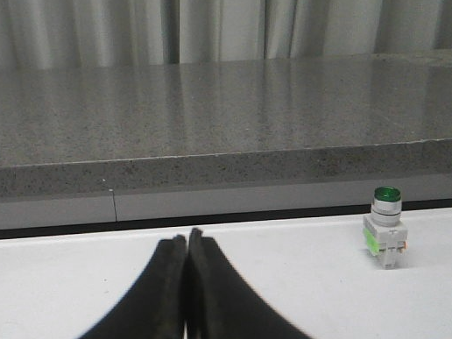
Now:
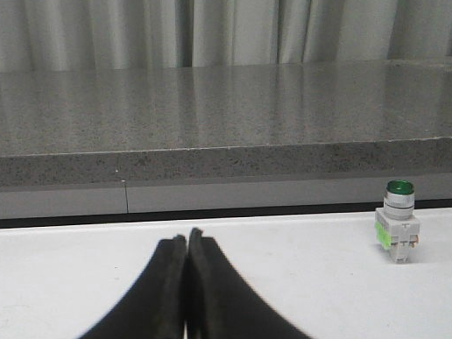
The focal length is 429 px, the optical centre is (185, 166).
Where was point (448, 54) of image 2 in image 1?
[435, 47]
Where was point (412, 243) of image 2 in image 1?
[399, 248]
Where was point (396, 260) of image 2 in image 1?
[384, 266]
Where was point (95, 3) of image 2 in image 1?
[78, 0]
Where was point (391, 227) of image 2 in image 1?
[378, 234]
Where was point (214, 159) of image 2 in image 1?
[201, 167]
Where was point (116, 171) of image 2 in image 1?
[103, 180]
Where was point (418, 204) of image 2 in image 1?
[406, 206]
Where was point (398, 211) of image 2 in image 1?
[385, 218]
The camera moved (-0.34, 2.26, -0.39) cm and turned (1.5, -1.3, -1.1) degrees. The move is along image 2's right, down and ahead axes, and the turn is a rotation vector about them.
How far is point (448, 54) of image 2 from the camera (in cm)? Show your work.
Same point in image 1: (435, 47)
Lens distortion: small
Corrected for the turn = (435, 47) rotated by (-1.5, 1.3, 1.1) degrees = (449, 62)
Shift in y = 62 - 54 = 8 px, too small to triangulate
Estimated depth ≈ 111.5 cm
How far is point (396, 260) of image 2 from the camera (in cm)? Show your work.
Same point in image 1: (384, 266)
Lens distortion: small
Corrected for the turn = (384, 266) rotated by (-1.5, 1.3, 1.1) degrees = (395, 283)
Shift in y = 283 - 260 = 23 px
Pixels from centre = 283 - 166 = 117 px
Depth = (focal length × move down - pixels from centre × move ahead) / shift = (429 × 2.26 - 117 × (-0.39)) / 23 = (969.54 - (-45.63)) / 23 = 1015.17 / 23 = 44.1 cm
